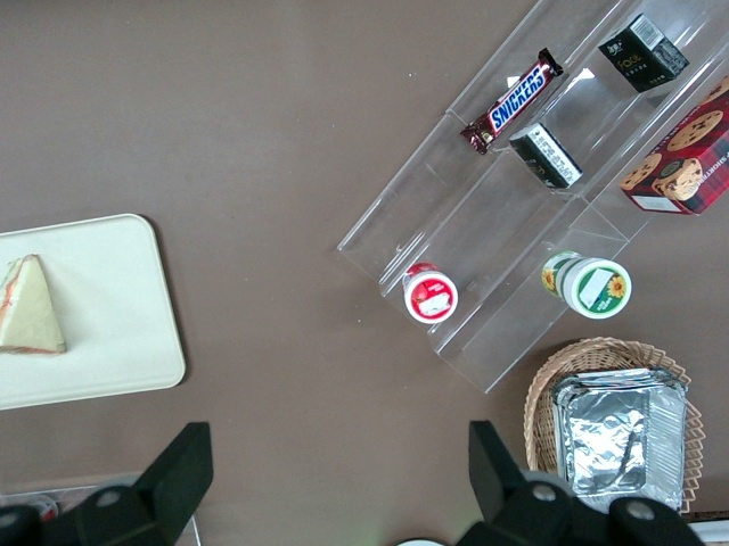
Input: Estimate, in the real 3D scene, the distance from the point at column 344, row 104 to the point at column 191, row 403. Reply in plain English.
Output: Estimated: 46.6 cm.
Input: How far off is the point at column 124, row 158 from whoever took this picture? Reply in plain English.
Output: Around 58.9 cm.
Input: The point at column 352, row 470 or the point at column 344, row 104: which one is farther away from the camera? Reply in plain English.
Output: I'd go with the point at column 352, row 470.
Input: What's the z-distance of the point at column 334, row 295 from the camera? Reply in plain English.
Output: The camera is 61.6 cm from the point at column 334, row 295.
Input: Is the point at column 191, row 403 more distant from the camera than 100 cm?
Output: no
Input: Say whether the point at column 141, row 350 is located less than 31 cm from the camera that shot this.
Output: no
